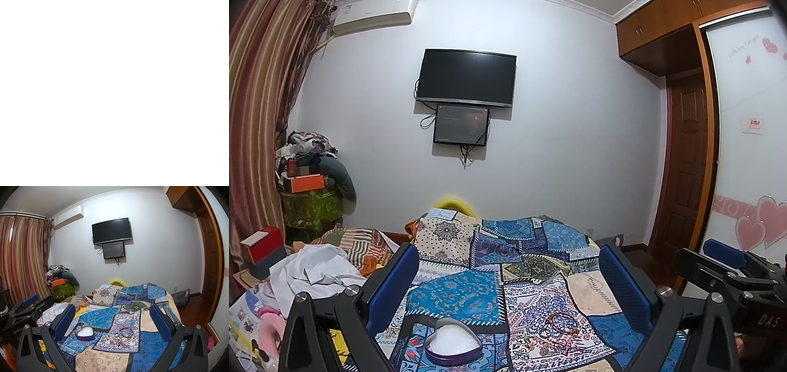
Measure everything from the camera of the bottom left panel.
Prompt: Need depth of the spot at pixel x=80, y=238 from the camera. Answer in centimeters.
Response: 169.6 cm.

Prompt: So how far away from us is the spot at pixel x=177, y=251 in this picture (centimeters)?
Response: Maybe 132.1 cm.

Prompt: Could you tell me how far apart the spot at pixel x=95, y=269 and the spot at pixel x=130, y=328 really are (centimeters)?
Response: Somewhere around 155.8 cm.

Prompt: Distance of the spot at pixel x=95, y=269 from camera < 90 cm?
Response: No.

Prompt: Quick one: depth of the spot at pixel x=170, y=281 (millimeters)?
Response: It's about 1498 mm away.

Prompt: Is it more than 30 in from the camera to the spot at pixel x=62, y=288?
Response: Yes.

